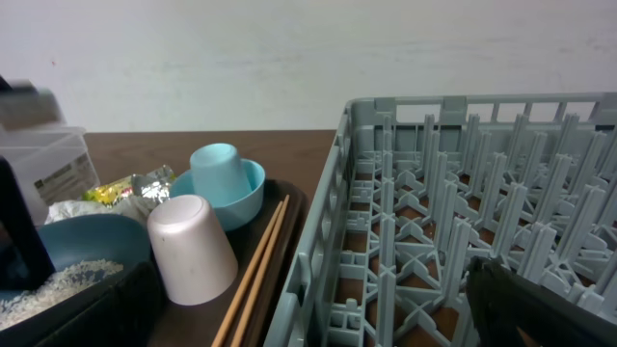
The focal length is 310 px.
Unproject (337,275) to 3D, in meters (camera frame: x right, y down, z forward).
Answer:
(0.030, 0.095, 0.289)

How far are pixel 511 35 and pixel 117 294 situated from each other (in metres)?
0.606

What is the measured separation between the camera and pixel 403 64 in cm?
53.7

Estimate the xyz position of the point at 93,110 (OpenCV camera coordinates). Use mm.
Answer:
(-483, -141, 704)

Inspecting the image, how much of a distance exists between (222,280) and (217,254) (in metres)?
0.027

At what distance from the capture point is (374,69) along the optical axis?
1.804 ft

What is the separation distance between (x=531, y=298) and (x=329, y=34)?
0.537 m

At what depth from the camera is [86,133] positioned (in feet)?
2.412

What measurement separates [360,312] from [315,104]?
0.425 metres

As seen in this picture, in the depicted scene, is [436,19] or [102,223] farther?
[436,19]

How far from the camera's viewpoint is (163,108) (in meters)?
0.667

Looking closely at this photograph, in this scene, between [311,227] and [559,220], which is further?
[559,220]

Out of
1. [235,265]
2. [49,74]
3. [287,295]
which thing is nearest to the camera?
[287,295]

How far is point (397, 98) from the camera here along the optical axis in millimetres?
434

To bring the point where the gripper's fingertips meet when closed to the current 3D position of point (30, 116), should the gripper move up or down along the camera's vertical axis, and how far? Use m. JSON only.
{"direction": "up", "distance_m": 0.072}

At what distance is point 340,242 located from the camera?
0.316 m

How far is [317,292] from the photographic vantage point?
221 millimetres

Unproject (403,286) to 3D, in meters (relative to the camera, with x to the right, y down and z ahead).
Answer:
(0.087, 0.102, 0.277)

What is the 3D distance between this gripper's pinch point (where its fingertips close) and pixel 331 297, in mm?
179

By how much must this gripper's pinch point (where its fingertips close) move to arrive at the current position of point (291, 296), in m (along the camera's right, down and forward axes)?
(-0.008, 0.034, 0.077)

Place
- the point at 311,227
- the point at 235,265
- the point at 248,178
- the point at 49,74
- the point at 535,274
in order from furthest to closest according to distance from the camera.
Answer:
the point at 49,74 → the point at 248,178 → the point at 235,265 → the point at 535,274 → the point at 311,227

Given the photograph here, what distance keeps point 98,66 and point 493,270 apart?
0.782 m

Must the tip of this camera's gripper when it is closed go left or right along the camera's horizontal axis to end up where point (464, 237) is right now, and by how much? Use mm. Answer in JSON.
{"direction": "right", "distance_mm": 116}

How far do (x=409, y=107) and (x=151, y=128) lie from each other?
0.551 m

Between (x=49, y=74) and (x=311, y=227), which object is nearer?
(x=311, y=227)

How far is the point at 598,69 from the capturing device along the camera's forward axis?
489 millimetres

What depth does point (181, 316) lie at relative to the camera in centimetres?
27.9
